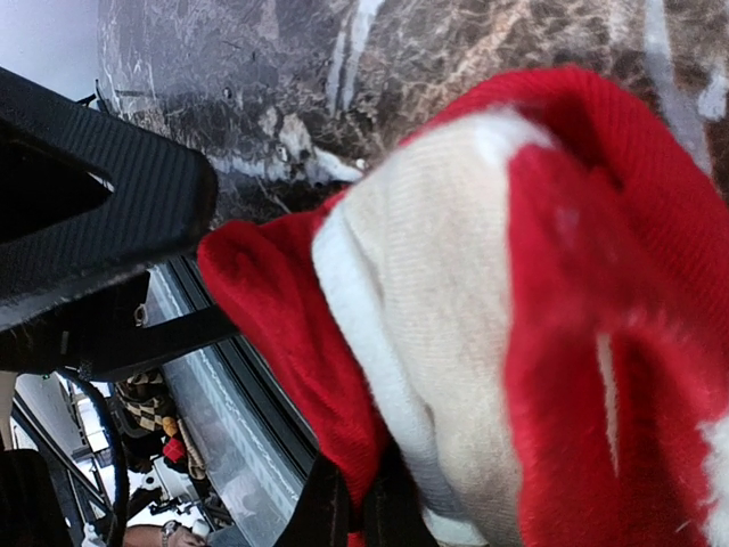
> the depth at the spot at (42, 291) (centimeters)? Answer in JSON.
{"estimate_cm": 4.9}
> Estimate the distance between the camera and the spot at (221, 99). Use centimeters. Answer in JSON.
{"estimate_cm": 12.2}
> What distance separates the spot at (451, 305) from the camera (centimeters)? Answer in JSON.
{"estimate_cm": 4.8}
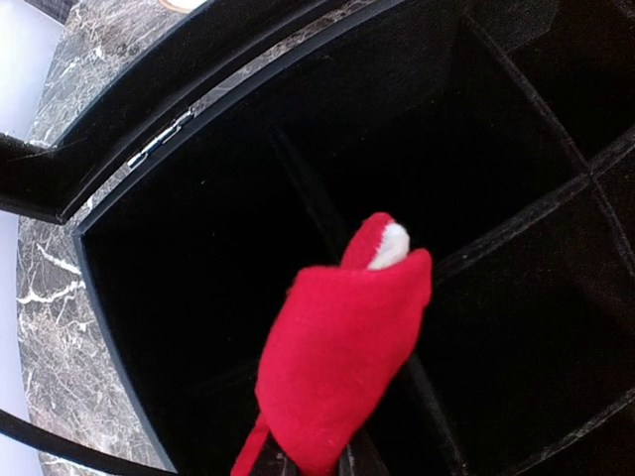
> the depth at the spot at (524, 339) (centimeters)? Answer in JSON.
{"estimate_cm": 13.0}
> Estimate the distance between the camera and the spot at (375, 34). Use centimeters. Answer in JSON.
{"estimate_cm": 9.6}
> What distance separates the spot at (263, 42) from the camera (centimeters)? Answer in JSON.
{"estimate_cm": 9.1}
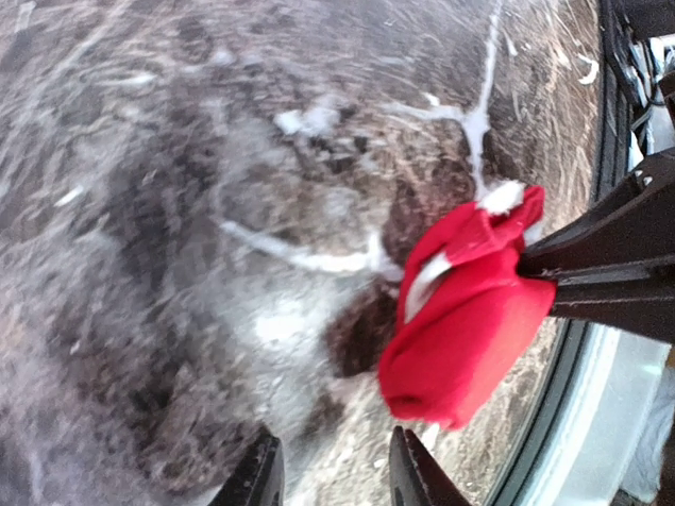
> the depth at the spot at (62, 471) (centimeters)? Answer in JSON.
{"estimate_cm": 6.4}
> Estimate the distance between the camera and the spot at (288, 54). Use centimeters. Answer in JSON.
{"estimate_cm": 8.9}
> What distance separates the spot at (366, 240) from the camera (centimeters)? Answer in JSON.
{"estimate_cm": 10.5}
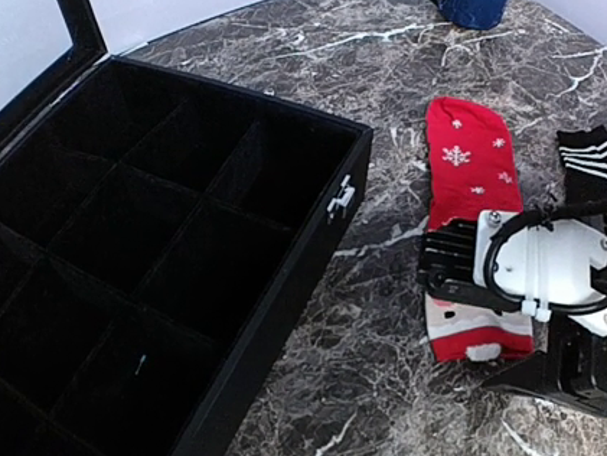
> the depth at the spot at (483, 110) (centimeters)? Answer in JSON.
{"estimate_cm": 44.2}
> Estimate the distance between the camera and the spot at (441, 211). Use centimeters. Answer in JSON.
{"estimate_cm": 36.9}
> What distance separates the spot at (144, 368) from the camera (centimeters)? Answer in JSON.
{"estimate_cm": 30.2}
